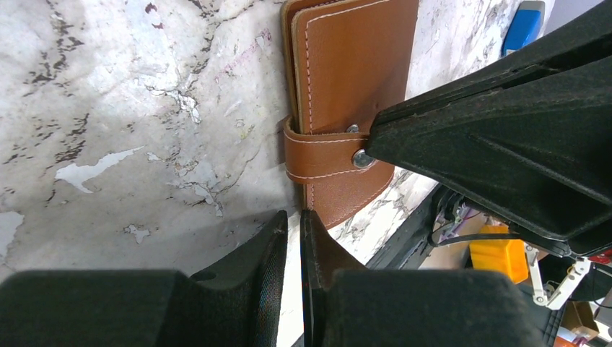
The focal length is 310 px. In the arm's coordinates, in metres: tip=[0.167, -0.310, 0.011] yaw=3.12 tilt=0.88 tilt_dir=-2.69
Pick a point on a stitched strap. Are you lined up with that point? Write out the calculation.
Stitched strap: at (317, 153)
Going straight down, the gripper lands at: (285, 212)
Error right in the image ≈ 0.001 m
Error up in the image ≈ 0.037 m
Image right, in the arm's axes = (cos(yaw), sin(yaw)) = (cos(3.12), sin(3.12)) = (-1.000, 0.022)
Image up, in the arm's axes = (-sin(yaw), cos(yaw)) = (-0.022, -1.000)
Move = error right × image right + error up × image up = 0.001 × (-1.000, 0.022) + 0.037 × (-0.022, -1.000) = (-0.002, -0.037) m
Target = tip + move = (0.167, -0.310) + (-0.002, -0.037) = (0.165, -0.347) m
Length of the move = √((-0.002)² + (-0.037)²) = 0.037 m
Lined up (within 0.02 m)? 0.037 ≥ 0.02, so no
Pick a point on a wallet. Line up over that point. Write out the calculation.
Wallet: at (349, 36)
Going straight down, the gripper lands at: (285, 212)
Error right in the image ≈ 0.019 m
Error up in the image ≈ 0.077 m
Image right, in the arm's axes = (cos(yaw), sin(yaw)) = (cos(3.12), sin(3.12)) = (-1.000, 0.022)
Image up, in the arm's axes = (-sin(yaw), cos(yaw)) = (-0.022, -1.000)
Move = error right × image right + error up × image up = 0.019 × (-1.000, 0.022) + 0.077 × (-0.022, -1.000) = (-0.021, -0.077) m
Target = tip + move = (0.167, -0.310) + (-0.021, -0.077) = (0.146, -0.387) m
Length of the move = √((-0.021)² + (-0.077)²) = 0.080 m
Already lined up (within 0.02 m)? 0.080 ≥ 0.02, so no
